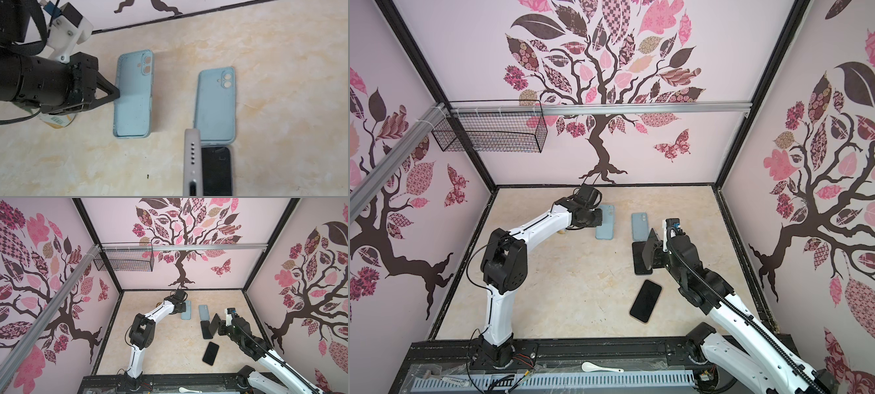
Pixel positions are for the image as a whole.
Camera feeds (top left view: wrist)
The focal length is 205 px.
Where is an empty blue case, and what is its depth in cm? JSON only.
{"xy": [133, 102], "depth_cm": 36.4}
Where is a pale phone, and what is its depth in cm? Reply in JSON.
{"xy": [193, 166], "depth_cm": 9.3}
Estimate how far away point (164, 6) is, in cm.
55.9
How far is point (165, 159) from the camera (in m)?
0.35
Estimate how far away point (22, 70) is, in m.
0.24
